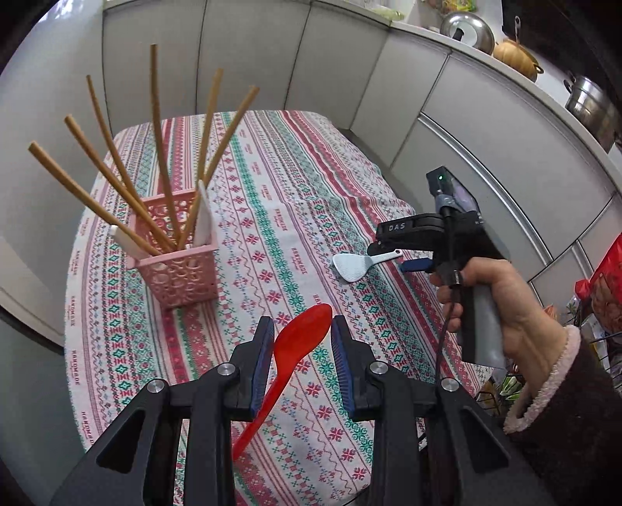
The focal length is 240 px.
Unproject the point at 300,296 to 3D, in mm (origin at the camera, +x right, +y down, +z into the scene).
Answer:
(-5, 39, 286)

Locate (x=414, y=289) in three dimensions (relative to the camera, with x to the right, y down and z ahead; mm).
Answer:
(169, 40, 337)

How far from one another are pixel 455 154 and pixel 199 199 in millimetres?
856

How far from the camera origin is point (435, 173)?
0.23 m

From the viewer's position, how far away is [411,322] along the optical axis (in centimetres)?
30.3

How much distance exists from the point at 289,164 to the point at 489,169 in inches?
25.69

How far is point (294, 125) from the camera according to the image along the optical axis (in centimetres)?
54.0

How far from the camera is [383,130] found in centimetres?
95.9

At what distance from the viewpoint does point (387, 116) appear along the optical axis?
2.968 ft

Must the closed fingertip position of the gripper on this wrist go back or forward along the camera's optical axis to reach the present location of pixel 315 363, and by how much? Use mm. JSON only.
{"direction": "forward", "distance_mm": 114}

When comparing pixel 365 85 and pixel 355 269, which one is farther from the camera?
pixel 365 85

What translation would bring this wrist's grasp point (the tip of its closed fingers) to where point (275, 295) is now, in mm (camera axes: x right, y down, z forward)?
(-34, 3, 147)

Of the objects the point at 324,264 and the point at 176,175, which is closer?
the point at 324,264

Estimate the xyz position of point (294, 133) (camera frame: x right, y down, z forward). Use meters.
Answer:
(-0.024, -0.311, 0.514)

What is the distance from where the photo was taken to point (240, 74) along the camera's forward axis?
2.367ft

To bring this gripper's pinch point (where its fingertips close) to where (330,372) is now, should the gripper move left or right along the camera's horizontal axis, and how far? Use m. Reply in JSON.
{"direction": "right", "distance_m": 0.029}

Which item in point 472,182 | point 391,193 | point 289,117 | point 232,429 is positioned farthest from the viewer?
point 472,182

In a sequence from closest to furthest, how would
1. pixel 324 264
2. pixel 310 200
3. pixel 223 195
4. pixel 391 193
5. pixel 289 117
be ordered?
pixel 324 264 → pixel 223 195 → pixel 310 200 → pixel 391 193 → pixel 289 117

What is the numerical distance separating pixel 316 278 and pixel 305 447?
202 mm

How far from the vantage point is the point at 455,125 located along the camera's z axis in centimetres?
62.1

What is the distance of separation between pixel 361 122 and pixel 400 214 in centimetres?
93.5

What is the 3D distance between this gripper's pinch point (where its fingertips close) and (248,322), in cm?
13.9

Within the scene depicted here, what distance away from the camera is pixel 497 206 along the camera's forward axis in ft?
1.87

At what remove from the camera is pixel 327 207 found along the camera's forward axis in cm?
37.8

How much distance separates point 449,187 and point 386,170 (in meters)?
0.93

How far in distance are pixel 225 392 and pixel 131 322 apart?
218 mm

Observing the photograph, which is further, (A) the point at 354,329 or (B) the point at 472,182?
(B) the point at 472,182
